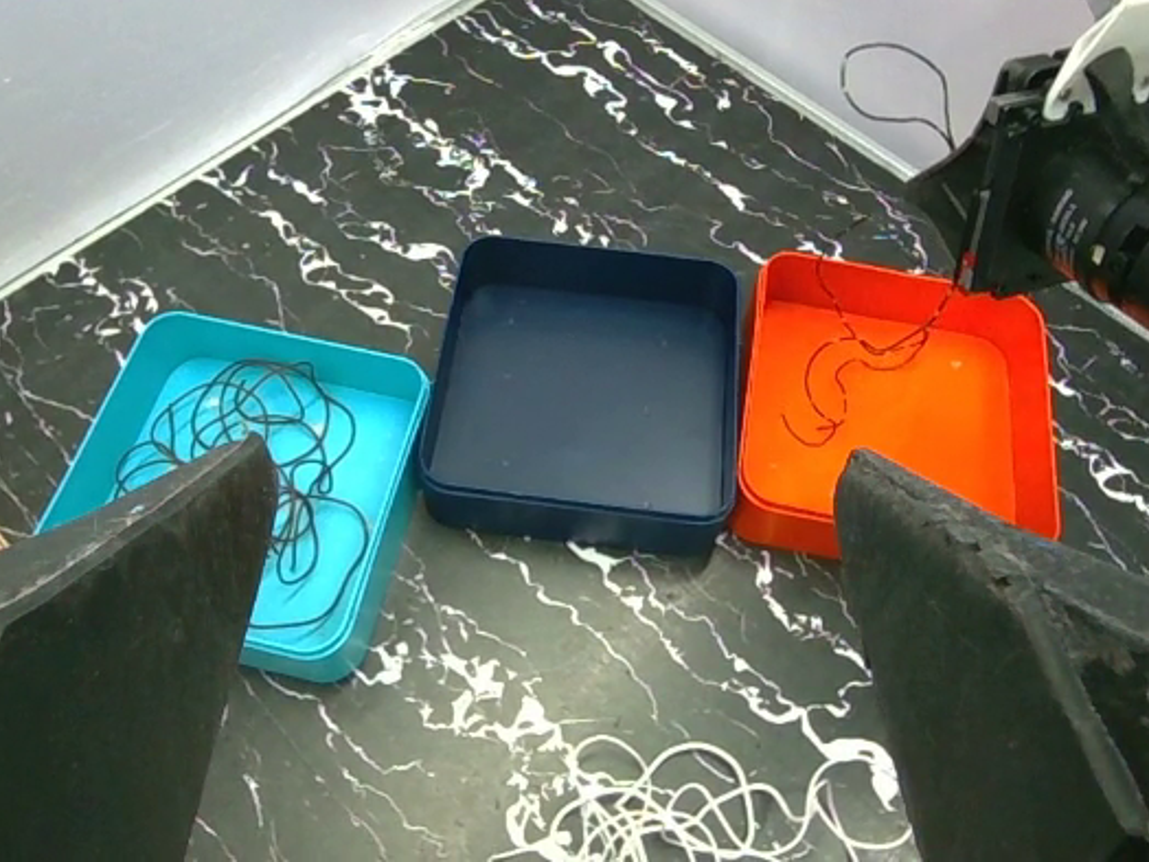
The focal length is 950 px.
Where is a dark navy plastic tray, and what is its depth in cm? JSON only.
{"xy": [582, 424], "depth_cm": 61.9}
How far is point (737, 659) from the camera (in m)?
0.545
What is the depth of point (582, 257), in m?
0.638
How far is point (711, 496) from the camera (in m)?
0.594
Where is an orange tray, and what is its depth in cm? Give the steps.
Position in the image: (950, 413)
Edge pixels: (745, 399), (1051, 425)
Apparent size = √((1051 - 745)² + (425 - 399)²) = 307 px
Actual size ≈ 18.7 cm
Depth = focal length · actual size / apparent size = 950 · 18.7 / 307 = 57.9 cm
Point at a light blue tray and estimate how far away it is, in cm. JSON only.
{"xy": [187, 345], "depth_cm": 61.5}
